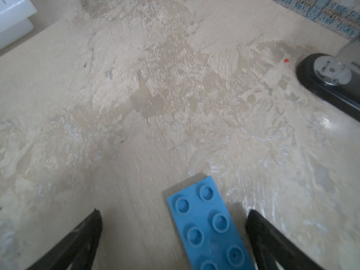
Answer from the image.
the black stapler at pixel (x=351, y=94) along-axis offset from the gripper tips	5.3 centimetres
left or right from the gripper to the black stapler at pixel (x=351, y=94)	Right
